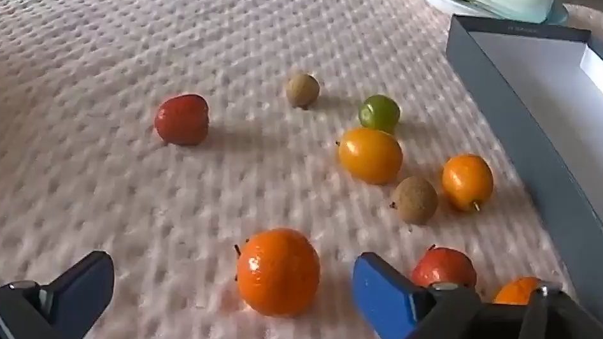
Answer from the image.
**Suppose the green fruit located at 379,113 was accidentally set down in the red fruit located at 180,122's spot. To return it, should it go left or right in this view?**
right

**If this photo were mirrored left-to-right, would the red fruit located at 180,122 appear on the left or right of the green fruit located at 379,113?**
right

